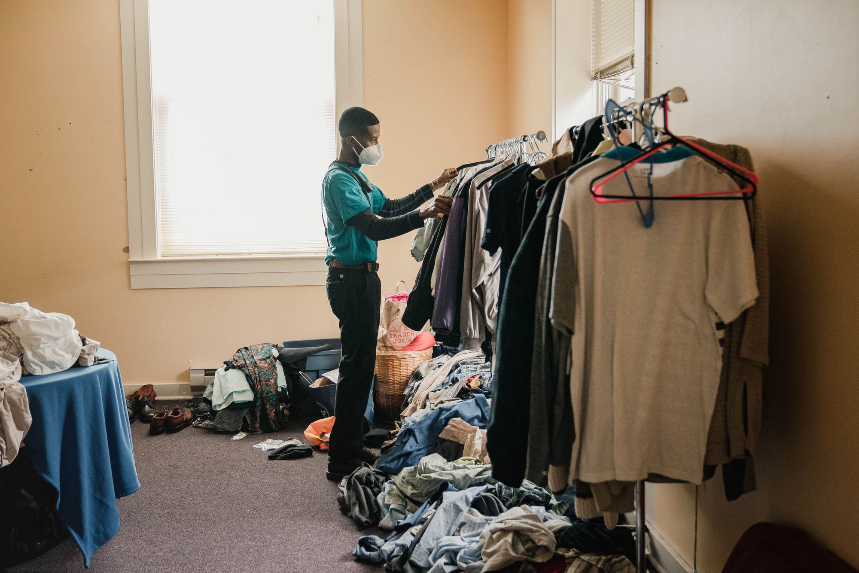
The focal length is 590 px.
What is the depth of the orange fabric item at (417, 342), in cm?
364.8
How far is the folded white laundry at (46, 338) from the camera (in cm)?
200.6
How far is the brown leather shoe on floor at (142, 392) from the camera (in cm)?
405.1
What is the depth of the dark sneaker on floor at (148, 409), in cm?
383.1
